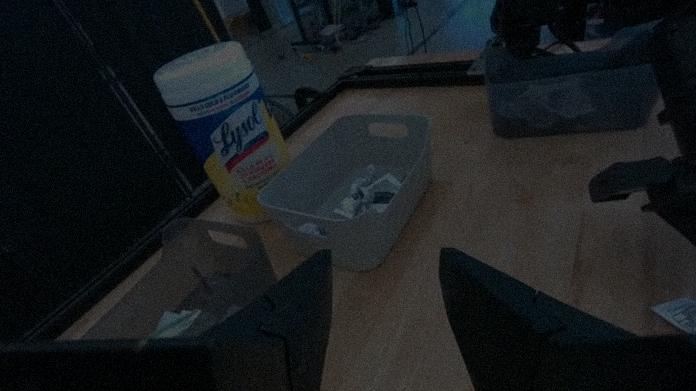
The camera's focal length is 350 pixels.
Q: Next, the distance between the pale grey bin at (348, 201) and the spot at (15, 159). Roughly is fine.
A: roughly 203 cm
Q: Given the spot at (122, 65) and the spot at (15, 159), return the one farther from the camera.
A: the spot at (122, 65)
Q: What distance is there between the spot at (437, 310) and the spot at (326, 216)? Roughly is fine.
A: roughly 19 cm
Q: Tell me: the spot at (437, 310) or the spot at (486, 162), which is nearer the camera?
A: the spot at (437, 310)
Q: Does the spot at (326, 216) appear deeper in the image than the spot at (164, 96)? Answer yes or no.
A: yes
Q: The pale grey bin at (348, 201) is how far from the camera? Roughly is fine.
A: roughly 41 cm
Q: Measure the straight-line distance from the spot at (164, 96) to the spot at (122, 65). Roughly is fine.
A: roughly 207 cm
